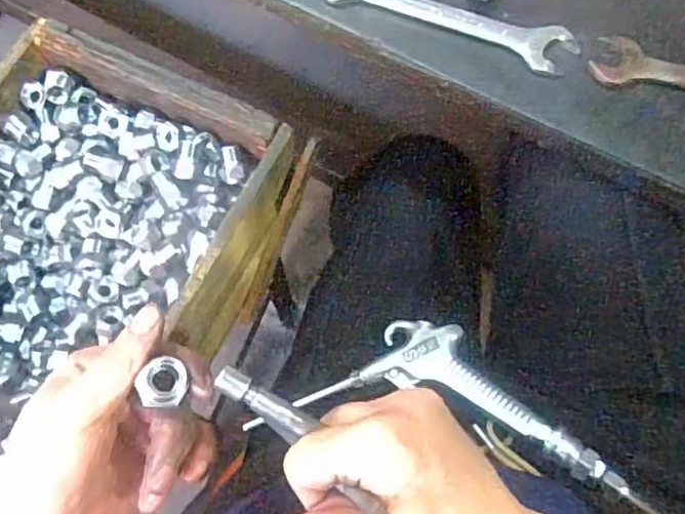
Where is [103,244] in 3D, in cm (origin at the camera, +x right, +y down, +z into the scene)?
(-19.1, -1.0, 48.7)

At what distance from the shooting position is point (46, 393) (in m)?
0.279

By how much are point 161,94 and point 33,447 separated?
0.954ft

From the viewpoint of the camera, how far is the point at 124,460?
300 mm

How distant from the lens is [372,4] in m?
0.427

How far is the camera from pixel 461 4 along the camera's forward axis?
1.417 feet

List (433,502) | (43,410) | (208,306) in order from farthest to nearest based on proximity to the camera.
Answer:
(208,306) → (43,410) → (433,502)

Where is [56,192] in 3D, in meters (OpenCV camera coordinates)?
(-0.231, -0.052, 0.491)

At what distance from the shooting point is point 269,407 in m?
0.260

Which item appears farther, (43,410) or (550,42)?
(550,42)

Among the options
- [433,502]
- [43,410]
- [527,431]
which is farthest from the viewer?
[527,431]

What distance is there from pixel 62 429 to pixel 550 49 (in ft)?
1.208

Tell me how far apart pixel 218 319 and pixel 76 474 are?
9.20 inches

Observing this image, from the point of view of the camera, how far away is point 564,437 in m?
0.404

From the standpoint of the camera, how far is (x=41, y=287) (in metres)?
0.500

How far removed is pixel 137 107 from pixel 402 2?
0.224m

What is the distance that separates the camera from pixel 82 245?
483mm

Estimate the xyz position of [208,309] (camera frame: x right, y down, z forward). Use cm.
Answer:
(-10.2, 3.9, 47.0)

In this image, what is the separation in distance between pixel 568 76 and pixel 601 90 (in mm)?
24

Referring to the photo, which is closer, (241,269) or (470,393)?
(470,393)

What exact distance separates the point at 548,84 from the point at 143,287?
0.325 meters

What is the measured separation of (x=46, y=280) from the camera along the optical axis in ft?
1.642
